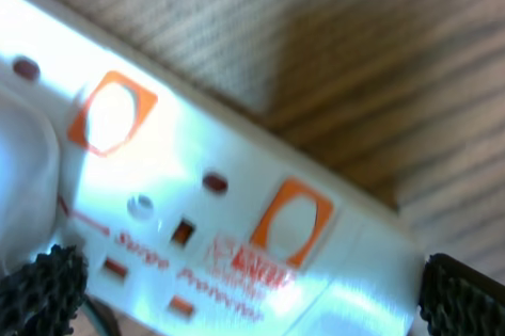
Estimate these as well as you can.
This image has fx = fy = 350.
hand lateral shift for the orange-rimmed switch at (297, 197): right by 11 millimetres
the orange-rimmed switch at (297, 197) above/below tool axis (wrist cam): up by 21 millimetres
